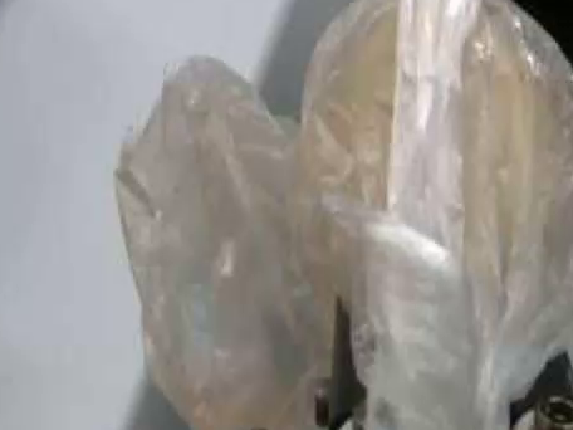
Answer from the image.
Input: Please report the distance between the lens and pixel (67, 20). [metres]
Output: about 1.050 m
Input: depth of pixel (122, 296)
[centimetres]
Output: about 89.1 cm
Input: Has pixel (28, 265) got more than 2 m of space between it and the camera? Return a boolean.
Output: false
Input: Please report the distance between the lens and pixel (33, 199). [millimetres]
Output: about 978 mm
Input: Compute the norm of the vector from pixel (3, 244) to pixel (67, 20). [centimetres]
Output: about 28.5 cm
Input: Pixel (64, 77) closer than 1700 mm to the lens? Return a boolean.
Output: true
